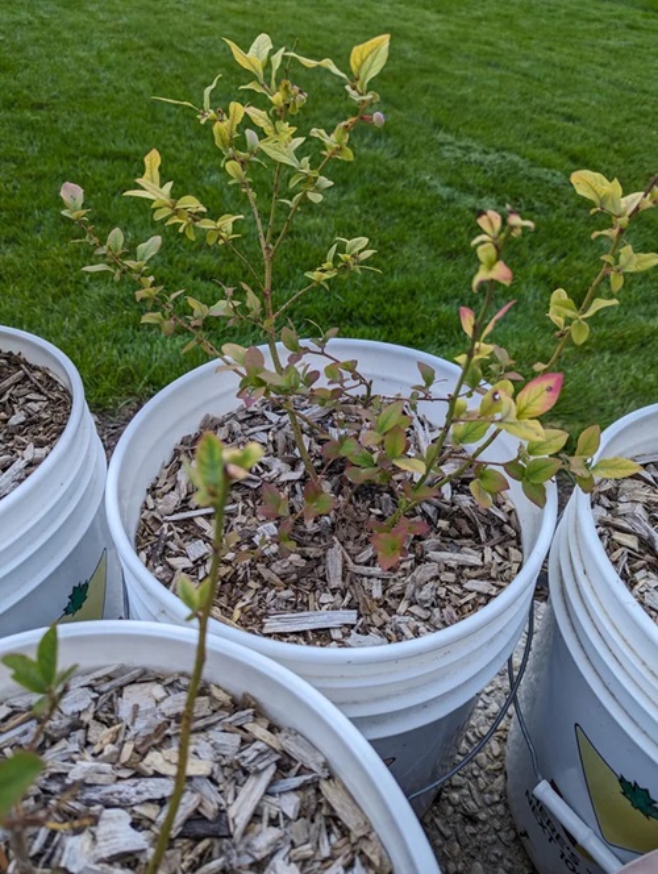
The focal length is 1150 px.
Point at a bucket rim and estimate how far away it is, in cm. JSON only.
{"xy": [319, 650], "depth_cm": 72.1}
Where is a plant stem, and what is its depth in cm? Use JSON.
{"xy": [457, 390], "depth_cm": 71.0}
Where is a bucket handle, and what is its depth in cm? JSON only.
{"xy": [499, 714], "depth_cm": 88.6}
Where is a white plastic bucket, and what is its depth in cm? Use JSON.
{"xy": [367, 675], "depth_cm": 73.5}
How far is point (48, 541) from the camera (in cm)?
82.5
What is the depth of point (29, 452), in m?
0.921
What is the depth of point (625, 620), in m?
0.756
